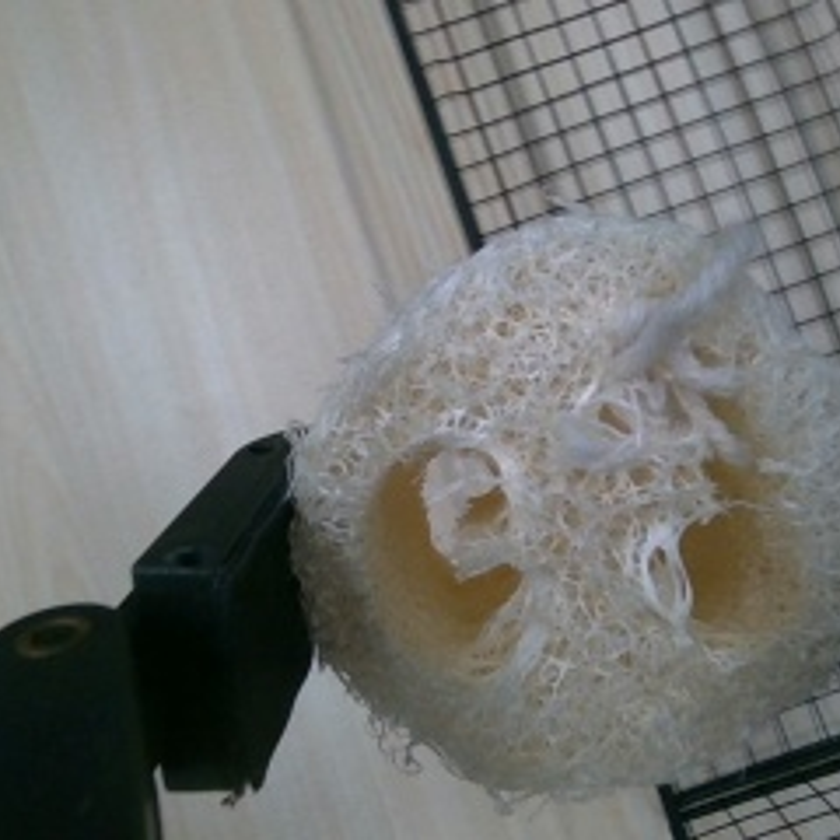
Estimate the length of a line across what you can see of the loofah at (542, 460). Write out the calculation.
Physical size ≈ 5.0 cm
Endpoints: (422, 295), (743, 733)
Size in the image = √((743 − 422)² + (733 − 295)²) = 543 px
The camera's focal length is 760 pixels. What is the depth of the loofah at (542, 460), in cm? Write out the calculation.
Depth = focal length × physical size ÷ size in the image = 760 × 5.0 ÷ 543 = 7.0 cm
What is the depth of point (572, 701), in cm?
6.9
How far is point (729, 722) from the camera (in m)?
0.070
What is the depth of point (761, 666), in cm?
7.0
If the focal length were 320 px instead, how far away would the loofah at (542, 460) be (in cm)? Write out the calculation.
Depth = focal length × physical size ÷ size in the image = 320 × 5.0 ÷ 543 = 2.9 cm
